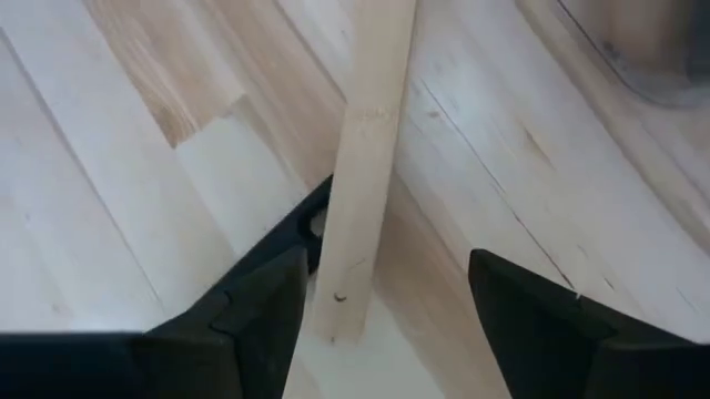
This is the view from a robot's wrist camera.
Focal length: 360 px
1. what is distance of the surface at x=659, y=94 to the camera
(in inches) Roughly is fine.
approximately 5 in
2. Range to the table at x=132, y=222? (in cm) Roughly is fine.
approximately 17 cm
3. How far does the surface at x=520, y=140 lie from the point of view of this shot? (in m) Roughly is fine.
approximately 0.15 m
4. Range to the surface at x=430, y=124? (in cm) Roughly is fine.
approximately 15 cm
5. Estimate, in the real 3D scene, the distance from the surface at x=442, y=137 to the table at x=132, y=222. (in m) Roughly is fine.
approximately 0.15 m
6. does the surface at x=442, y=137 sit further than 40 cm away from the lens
no
